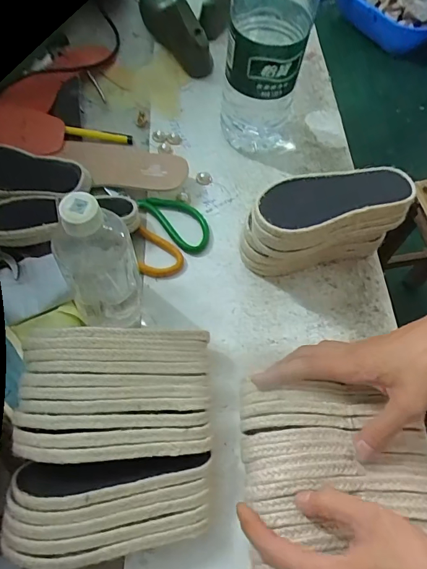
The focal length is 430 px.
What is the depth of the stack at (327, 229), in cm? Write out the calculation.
Endpoints: (240, 237), (415, 197)
Real size ≈ 20.4 cm
Size in pixels = √((415 − 240)² + (237 − 197)²) = 180 px
Distance from the camera = focal length × real size ÷ size in pixels = 430 × 20.4 ÷ 180 = 48.7 cm
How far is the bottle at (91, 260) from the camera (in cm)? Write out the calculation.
Endpoints: (76, 192), (114, 327)
Real size ≈ 13.4 cm
Size in pixels = √((114 − 76)² + (327 − 192)²) = 140 px
Distance from the camera = focal length × real size ÷ size in pixels = 430 × 13.4 ÷ 140 = 41.2 cm
